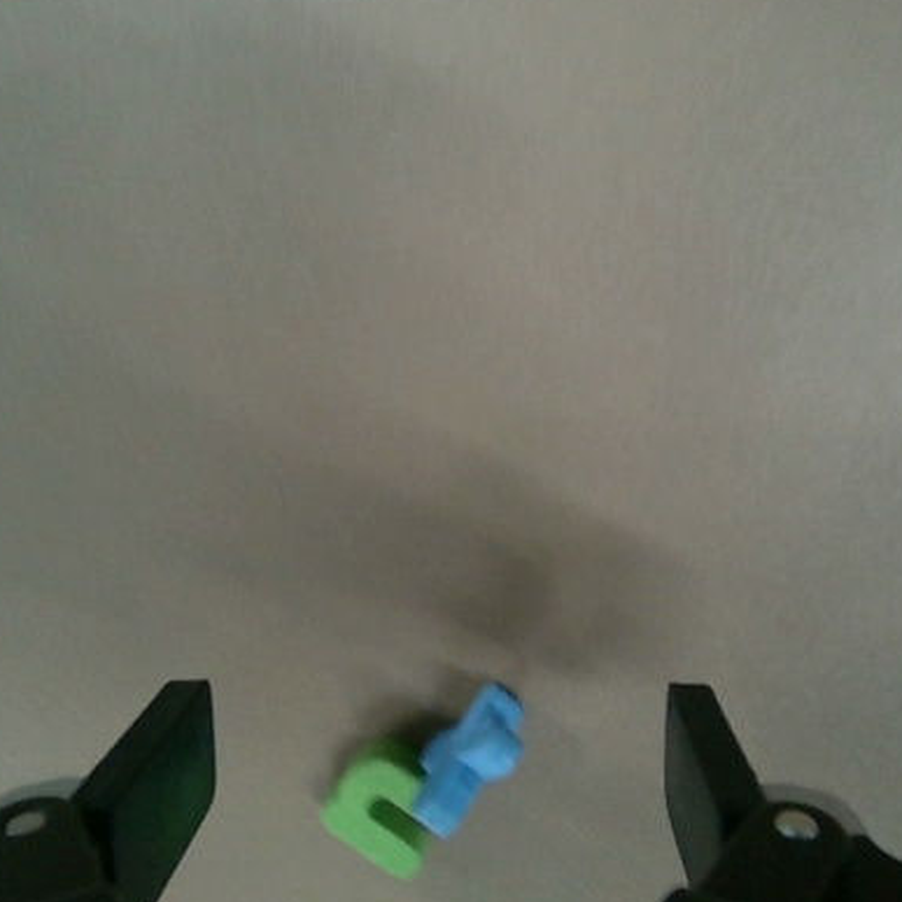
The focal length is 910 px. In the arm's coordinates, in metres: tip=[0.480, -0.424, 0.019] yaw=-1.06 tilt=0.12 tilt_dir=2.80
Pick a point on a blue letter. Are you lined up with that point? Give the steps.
Blue letter: at (474, 756)
Going straight down, the gripper lands at: (455, 684)
Error right in the image ≈ 0.006 m
Error up in the image ≈ -0.008 m
Image right, in the arm's axes = (cos(yaw), sin(yaw)) = (cos(-1.06), sin(-1.06)) = (0.489, -0.872)
Image up, in the arm's axes = (-sin(yaw), cos(yaw)) = (0.872, 0.489)
Move = error right · image right + error up · image up = 0.006 · (0.489, -0.872) + (-0.008) · (0.872, 0.489) = (-0.004, -0.009) m
New position = tip + move = (0.480, -0.424) + (-0.004, -0.009) = (0.476, -0.433) m
Length of the move = √((-0.004)² + (-0.009)²) = 0.010 m
Lined up (within 0.02 m)? 0.010 < 0.02, so yes
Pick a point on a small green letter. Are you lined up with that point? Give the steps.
Small green letter: at (371, 812)
Going straight down, the gripper lands at: (455, 684)
Error right in the image ≈ -0.017 m
Error up in the image ≈ -0.027 m
Image right, in the arm's axes = (cos(yaw), sin(yaw)) = (cos(-1.06), sin(-1.06)) = (0.489, -0.872)
Image up, in the arm's axes = (-sin(yaw), cos(yaw)) = (0.872, 0.489)
Move = error right · image right + error up · image up = -0.017 · (0.489, -0.872) + (-0.027) · (0.872, 0.489) = (-0.032, 0.002) m
New position = tip + move = (0.480, -0.424) + (-0.032, 0.002) = (0.448, -0.422) m
Length of the move = √((-0.032)² + 0.002²) = 0.032 m
Lined up (within 0.02 m)? 0.032 ≥ 0.02, so no
